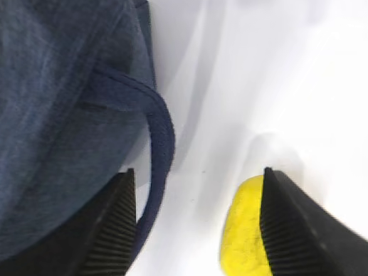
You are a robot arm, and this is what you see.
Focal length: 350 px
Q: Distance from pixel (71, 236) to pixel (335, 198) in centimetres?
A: approximately 20.2 cm
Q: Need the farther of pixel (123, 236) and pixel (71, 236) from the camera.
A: pixel (123, 236)
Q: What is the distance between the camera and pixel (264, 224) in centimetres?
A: approximately 11.5 cm
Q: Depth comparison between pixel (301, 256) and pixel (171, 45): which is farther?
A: pixel (171, 45)
